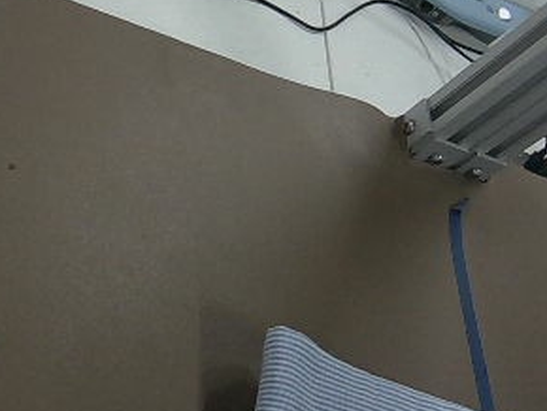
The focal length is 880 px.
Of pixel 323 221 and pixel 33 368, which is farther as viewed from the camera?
pixel 323 221

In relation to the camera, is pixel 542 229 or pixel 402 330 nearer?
pixel 402 330

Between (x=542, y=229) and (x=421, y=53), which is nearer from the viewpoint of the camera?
(x=542, y=229)

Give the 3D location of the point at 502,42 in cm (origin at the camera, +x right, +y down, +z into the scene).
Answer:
(13.0, -9.3, 51.0)

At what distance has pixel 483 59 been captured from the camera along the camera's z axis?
20.48 inches

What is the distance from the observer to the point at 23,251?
0.376 metres

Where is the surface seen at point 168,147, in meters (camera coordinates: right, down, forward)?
(-0.054, -0.030, 0.453)

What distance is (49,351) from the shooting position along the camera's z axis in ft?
1.187

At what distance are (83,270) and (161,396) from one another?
0.065 m

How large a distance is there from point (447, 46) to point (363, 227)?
1.343 feet

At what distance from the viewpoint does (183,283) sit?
0.418 meters

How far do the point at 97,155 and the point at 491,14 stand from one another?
0.569 meters

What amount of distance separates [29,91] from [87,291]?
0.106 m

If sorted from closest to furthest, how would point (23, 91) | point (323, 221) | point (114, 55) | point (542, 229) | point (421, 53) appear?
point (23, 91)
point (114, 55)
point (323, 221)
point (542, 229)
point (421, 53)

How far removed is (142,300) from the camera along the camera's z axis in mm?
400

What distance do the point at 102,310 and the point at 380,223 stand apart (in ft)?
0.633

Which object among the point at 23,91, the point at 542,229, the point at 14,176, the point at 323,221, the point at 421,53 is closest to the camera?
the point at 14,176

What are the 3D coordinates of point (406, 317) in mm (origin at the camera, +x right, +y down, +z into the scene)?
(72, 61, 493)

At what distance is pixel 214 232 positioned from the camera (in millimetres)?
444

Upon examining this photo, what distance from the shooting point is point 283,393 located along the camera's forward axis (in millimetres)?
403

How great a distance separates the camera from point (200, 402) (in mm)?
392

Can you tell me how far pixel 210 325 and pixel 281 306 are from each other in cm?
4.6

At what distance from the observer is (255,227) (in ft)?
1.512
